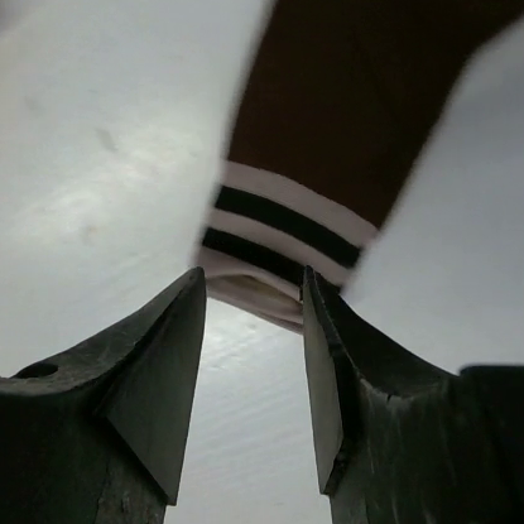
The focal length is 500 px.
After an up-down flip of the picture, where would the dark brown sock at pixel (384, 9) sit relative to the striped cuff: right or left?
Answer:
right
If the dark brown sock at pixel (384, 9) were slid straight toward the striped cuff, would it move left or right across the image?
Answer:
left
